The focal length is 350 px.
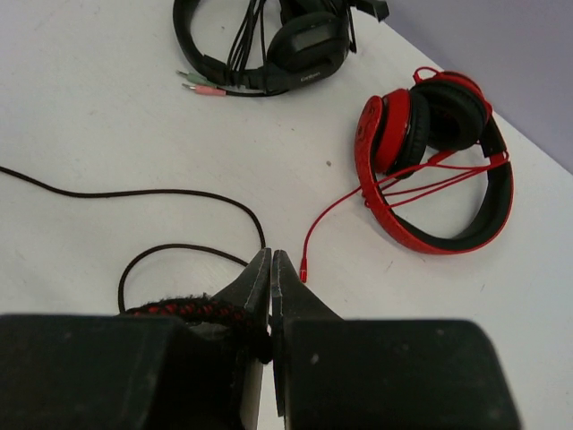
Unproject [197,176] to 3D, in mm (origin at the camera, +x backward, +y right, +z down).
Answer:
(-358, -91, -45)

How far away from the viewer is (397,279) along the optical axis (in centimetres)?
36.5

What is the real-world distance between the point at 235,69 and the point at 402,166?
202 millimetres

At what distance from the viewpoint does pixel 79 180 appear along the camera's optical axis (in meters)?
0.336

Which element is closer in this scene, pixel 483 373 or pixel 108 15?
pixel 483 373

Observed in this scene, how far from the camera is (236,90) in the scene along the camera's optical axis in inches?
15.38

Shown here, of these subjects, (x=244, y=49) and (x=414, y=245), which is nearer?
(x=414, y=245)

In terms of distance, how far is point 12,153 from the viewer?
33.2 cm

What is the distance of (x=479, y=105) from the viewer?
1.115 feet

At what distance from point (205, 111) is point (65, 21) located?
0.599 ft

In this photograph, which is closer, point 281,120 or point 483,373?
point 483,373

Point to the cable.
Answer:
(179,309)

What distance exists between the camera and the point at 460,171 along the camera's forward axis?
413 mm

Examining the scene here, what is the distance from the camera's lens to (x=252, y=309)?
0.087m

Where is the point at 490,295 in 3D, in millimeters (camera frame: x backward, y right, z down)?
(-379, 222, 82)

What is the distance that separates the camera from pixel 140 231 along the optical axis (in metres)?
0.333

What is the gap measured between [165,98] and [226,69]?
74 mm

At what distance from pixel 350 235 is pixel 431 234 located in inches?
3.60
